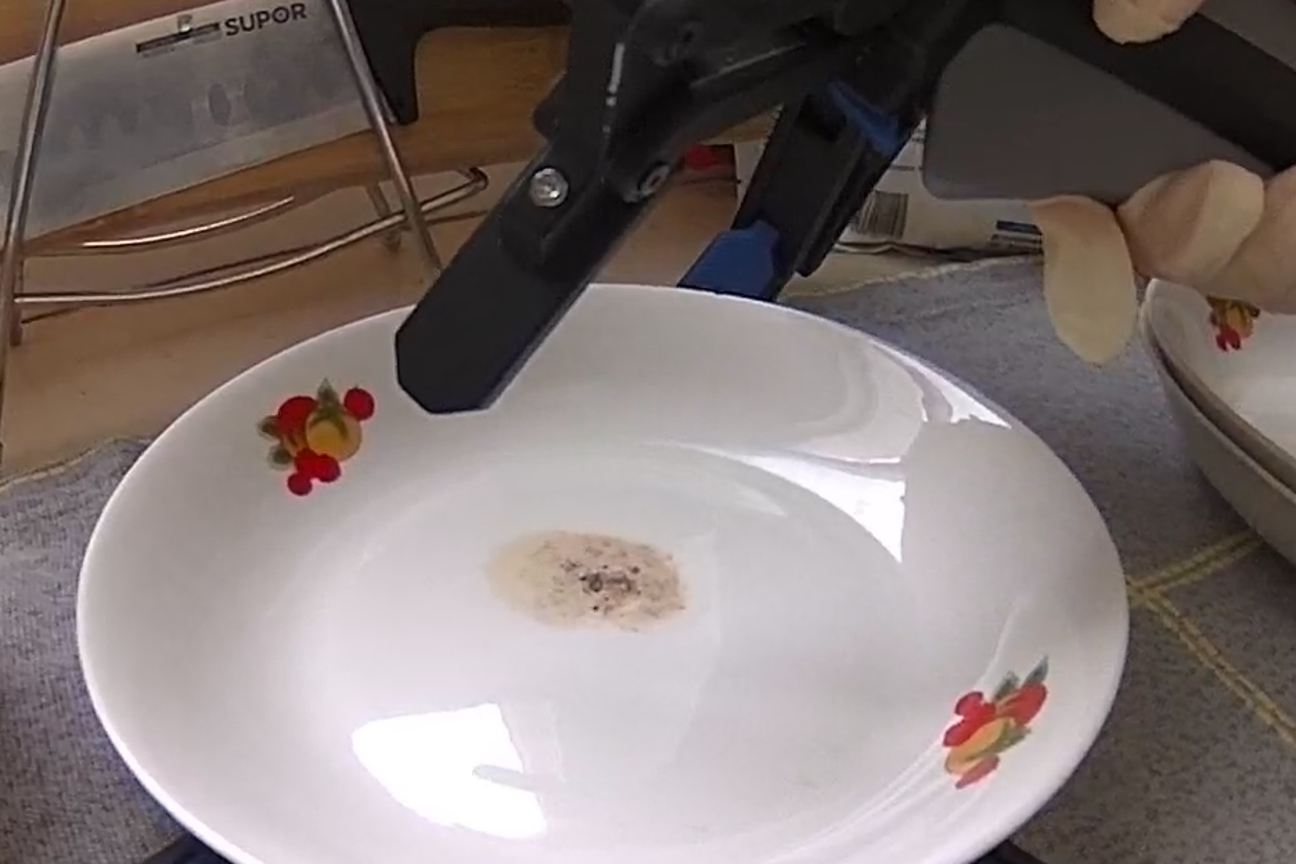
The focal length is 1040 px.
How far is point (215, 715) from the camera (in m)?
0.151
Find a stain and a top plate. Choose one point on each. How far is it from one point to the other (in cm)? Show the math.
Stain: at (557, 578), depth ≈ 19.6 cm
Top plate: at (695, 647), depth ≈ 18.2 cm
Difference across the image ≈ 2.8 cm
Depth difference = 19.6 - 18.2 = 1.4 cm
Straight-line distance = sqrt(difference across the image^2 + depth difference^2) = sqrt(2.8^2 + 1.4^2) = 3.1 cm
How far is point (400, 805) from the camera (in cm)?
15.3
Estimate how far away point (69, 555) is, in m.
0.218
